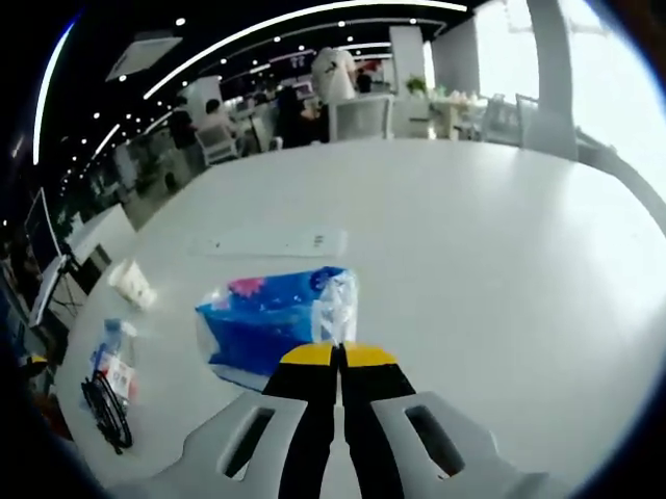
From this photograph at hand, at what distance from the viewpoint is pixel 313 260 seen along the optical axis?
29.8cm

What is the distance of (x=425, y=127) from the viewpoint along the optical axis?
130.70 inches

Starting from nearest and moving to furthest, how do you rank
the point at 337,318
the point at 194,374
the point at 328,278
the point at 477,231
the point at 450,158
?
the point at 337,318
the point at 328,278
the point at 194,374
the point at 477,231
the point at 450,158

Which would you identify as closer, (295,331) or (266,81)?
(295,331)

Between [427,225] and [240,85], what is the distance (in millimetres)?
3375

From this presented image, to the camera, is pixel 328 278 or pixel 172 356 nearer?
pixel 328 278

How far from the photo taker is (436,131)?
10.374 feet

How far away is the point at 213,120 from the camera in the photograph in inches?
84.27

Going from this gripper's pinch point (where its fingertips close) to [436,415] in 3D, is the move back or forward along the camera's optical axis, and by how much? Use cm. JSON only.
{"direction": "back", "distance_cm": 8.0}

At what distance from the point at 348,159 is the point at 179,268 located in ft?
1.653

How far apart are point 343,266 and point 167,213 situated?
2.167 ft

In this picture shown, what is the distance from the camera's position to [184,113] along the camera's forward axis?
87.01 inches

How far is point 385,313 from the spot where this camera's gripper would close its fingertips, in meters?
0.101

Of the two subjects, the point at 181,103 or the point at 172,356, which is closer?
the point at 172,356

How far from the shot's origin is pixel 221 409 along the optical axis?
0.152 meters

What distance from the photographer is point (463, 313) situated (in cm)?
19.9

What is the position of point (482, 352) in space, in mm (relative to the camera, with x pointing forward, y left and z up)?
(160, -139, -104)

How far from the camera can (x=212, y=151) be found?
2.366 metres

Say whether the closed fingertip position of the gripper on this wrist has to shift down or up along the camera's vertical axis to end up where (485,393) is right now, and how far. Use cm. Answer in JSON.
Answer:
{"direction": "down", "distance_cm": 7.7}

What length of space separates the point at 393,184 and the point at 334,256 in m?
0.228

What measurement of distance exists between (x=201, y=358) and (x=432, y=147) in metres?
0.762

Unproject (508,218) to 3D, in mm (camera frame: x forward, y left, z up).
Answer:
(299, -298, 46)

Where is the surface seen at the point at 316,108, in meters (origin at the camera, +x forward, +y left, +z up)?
(2.038, 0.222, 1.466)

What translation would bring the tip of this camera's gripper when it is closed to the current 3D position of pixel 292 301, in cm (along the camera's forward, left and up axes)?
(-0.4, 3.7, 2.2)

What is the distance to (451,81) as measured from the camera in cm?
337.5

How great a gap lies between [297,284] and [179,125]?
143.30 inches

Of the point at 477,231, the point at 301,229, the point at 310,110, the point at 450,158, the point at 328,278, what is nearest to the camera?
the point at 328,278
